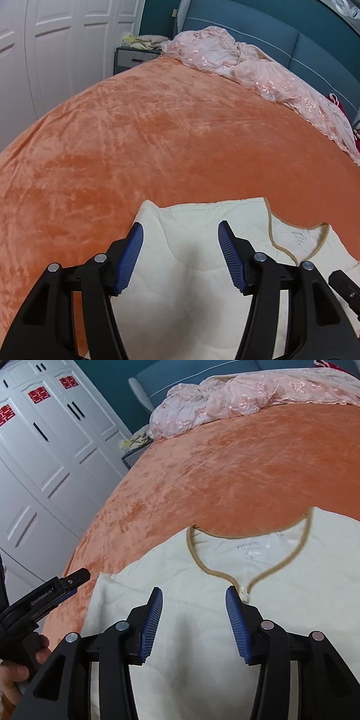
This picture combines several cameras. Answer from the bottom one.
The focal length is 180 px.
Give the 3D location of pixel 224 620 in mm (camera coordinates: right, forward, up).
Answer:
(46, 169, -84)

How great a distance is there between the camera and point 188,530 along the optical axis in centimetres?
26.2

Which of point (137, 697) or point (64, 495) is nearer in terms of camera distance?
point (137, 697)

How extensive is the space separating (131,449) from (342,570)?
1648mm

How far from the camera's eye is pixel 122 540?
0.411 m

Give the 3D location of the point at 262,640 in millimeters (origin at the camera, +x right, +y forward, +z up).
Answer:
(37, 65, -46)

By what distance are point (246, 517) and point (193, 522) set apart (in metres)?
0.097

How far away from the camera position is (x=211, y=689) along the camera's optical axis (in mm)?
125

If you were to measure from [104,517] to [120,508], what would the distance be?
0.255 feet

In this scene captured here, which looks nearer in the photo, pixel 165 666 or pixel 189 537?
pixel 165 666

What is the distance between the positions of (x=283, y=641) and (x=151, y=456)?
87.8cm

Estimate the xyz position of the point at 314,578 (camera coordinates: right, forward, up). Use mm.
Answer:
(133, 136, -36)

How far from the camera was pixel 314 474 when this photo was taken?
23.2 centimetres

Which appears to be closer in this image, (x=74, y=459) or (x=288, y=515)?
(x=288, y=515)

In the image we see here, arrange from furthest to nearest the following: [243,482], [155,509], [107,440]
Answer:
[107,440], [155,509], [243,482]

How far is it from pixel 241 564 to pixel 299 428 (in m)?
0.480

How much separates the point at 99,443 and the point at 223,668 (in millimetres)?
1712

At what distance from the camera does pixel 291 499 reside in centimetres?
23.1

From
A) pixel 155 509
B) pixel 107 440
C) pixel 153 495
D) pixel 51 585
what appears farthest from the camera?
pixel 107 440

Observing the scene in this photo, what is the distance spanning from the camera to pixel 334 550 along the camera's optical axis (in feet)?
0.432

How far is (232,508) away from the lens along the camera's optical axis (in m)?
0.288

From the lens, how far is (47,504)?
91.8cm

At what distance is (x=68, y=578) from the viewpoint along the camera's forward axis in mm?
173
